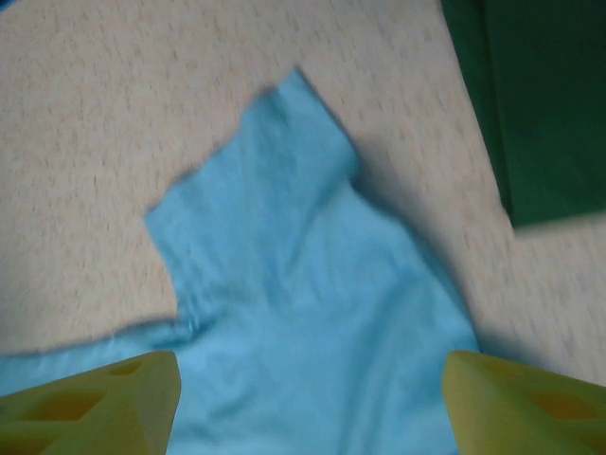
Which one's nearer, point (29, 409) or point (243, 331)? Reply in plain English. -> That would be point (29, 409).
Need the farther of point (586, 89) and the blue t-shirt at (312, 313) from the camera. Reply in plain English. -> That's the blue t-shirt at (312, 313).
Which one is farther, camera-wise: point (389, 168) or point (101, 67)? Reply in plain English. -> Farther: point (101, 67)
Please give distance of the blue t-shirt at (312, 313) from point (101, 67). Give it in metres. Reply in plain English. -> About 0.254 m.
